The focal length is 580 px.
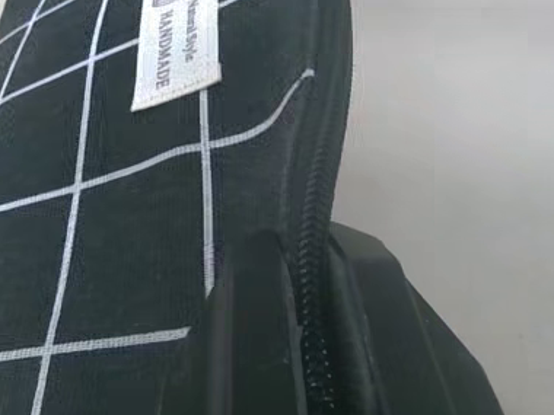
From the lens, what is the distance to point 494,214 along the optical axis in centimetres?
13.4

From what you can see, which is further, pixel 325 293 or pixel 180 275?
pixel 180 275

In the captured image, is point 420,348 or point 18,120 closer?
point 420,348

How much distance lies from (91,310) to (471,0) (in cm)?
14.4

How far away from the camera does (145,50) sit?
0.510 ft

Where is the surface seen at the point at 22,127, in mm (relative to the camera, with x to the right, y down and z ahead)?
(-74, -23, 164)

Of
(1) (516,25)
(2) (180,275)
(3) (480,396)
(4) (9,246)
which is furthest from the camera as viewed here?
(1) (516,25)

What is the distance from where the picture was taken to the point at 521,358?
115 millimetres

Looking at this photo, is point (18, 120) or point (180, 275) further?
point (18, 120)

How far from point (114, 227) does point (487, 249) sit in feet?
0.27

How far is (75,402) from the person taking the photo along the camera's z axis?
0.359ft

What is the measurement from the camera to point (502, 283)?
12.5 cm

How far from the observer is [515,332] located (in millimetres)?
118

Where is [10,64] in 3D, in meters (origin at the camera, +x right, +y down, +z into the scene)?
(-0.089, -0.048, 0.188)

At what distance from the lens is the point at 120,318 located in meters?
0.11

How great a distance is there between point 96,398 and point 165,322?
0.78 inches

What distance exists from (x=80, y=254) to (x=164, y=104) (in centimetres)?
4.1

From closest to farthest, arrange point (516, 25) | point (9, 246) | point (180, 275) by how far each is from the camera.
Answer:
point (180, 275) < point (9, 246) < point (516, 25)

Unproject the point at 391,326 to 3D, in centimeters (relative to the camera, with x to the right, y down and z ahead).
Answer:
(1.3, 1.4, 6.5)

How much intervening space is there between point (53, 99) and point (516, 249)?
0.424 feet

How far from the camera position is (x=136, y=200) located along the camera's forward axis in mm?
128

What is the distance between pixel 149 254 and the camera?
11.9cm

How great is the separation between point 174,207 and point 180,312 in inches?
0.93
